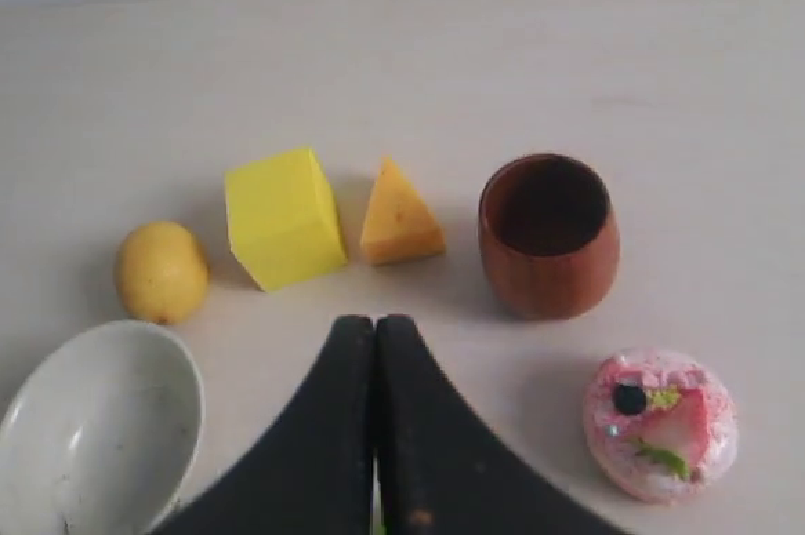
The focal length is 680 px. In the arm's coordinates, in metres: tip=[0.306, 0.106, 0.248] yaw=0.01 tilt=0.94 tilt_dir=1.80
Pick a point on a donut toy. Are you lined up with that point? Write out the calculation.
Donut toy: at (660, 421)
Spot straight below the gripper: (512, 522)
Offset right in the picture ≈ 0.073 m
Offset up in the picture ≈ 0.035 m
Picture right, in the arm's axes = (cos(yaw), sin(yaw)) = (cos(0.01), sin(0.01)) = (1.000, 0.010)
Picture up, in the arm's axes = (-sin(yaw), cos(yaw)) = (-0.010, 1.000)
Move = offset right × picture right + offset up × picture up = 0.073 × (1.000, 0.010) + 0.035 × (-0.010, 1.000) = (0.073, 0.036) m
Goal = tip + move = (0.306, 0.106) + (0.073, 0.036) = (0.379, 0.142) m
Length of the move = √(0.073² + 0.036²) = 0.081 m
Lined up (within 0.02 m)? 0.081 ≥ 0.02, so no
